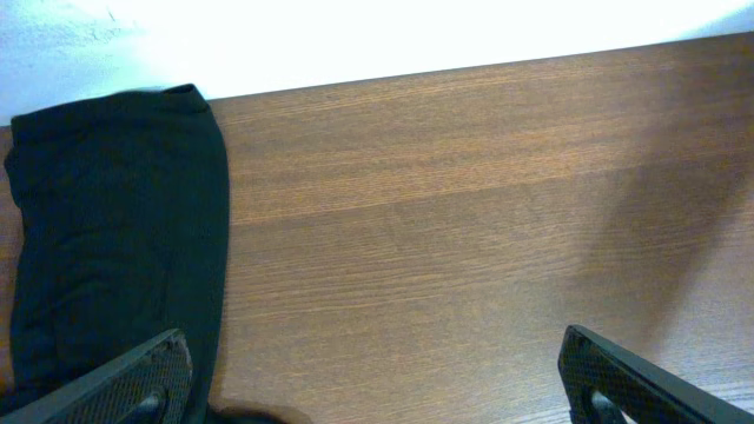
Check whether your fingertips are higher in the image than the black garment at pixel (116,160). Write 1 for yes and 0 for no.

0

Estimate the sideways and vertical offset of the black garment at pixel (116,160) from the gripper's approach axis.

left 11.1 in, down 2.2 in

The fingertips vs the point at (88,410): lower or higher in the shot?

higher

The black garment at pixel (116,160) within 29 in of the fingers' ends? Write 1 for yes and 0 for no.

1

